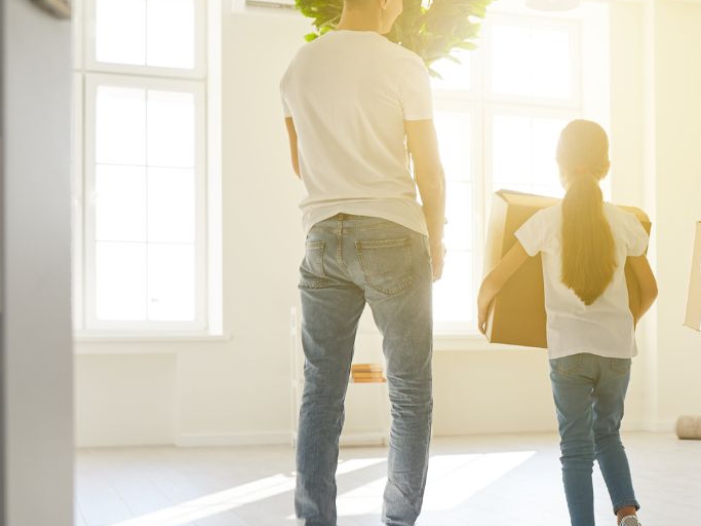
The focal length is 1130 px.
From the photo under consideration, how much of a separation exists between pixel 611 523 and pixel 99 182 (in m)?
4.61

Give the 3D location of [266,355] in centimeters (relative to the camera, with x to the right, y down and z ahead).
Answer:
(-50, 56, 704)

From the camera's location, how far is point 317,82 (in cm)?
280

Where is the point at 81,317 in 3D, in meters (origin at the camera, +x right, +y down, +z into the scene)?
(-1.61, 0.33, 7.13)

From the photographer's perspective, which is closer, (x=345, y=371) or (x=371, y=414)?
(x=345, y=371)

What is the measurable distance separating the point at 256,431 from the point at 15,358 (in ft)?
20.0

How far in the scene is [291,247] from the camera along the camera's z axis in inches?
280

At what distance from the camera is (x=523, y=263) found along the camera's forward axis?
2.91m

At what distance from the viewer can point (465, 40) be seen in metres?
3.04

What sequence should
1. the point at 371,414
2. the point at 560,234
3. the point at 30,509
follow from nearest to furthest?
the point at 30,509 < the point at 560,234 < the point at 371,414

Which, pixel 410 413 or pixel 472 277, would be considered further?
pixel 472 277

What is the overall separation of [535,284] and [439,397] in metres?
4.64

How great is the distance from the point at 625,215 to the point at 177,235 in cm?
483

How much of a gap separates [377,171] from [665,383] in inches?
210

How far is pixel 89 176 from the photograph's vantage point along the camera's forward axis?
723 cm

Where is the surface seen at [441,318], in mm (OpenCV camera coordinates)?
(632, 384, 7814)

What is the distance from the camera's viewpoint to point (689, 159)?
25.3 ft

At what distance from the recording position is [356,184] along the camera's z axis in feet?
9.12

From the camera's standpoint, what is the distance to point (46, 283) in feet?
3.38

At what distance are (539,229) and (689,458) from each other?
11.1 ft

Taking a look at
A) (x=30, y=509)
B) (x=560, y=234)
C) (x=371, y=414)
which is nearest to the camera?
(x=30, y=509)

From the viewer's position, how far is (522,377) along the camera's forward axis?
303 inches

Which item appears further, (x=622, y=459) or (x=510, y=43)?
(x=510, y=43)
